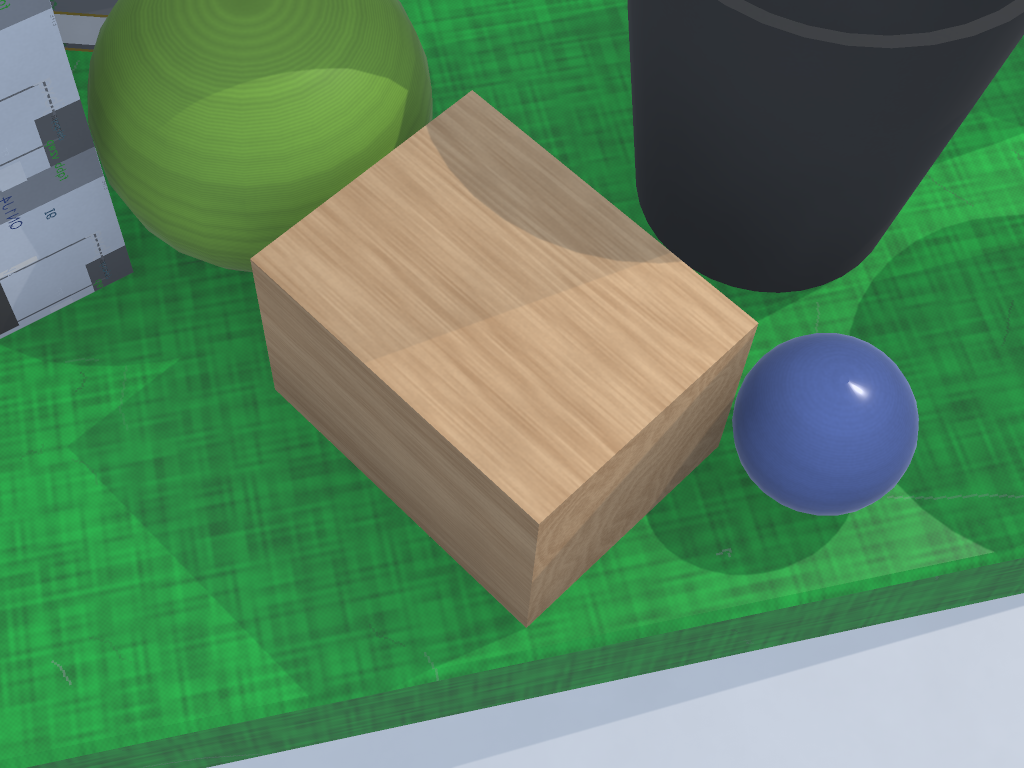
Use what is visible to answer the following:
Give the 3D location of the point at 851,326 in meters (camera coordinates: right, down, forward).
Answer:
(0.081, -0.014, 0.389)

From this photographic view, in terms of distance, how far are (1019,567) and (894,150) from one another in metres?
0.103

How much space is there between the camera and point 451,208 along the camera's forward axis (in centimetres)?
33.5

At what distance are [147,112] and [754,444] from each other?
14.5 cm

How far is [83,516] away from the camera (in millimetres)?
358

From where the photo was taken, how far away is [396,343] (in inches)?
12.56

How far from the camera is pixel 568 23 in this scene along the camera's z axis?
43.2 centimetres

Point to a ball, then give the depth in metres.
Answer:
(825, 424), 0.334 metres

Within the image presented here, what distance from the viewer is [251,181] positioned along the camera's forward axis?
33.9 centimetres

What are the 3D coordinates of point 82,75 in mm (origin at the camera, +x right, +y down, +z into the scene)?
(-111, -79, 418)

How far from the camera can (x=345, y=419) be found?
1.147 ft

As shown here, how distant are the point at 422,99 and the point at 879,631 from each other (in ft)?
3.271

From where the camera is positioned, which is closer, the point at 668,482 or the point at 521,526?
the point at 521,526

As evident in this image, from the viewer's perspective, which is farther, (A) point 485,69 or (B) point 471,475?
(A) point 485,69

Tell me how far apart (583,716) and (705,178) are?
92.5 cm

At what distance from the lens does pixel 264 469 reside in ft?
1.198

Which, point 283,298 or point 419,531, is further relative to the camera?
point 419,531

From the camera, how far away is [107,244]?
37.4 cm
